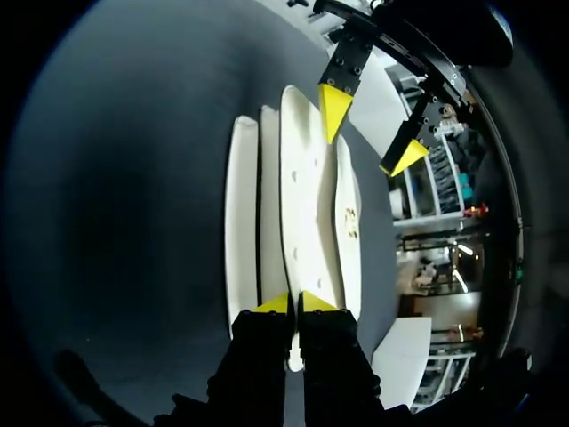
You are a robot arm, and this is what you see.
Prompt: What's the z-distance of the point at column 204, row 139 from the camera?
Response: 0.129 m

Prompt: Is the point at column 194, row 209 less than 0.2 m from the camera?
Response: yes

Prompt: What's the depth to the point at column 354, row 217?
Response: 0.171 m

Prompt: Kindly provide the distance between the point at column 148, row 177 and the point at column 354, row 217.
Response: 0.172 m

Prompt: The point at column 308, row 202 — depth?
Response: 0.121 m

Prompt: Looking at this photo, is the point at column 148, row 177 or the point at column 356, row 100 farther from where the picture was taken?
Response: the point at column 356, row 100

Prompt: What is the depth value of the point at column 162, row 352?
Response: 0.080 m

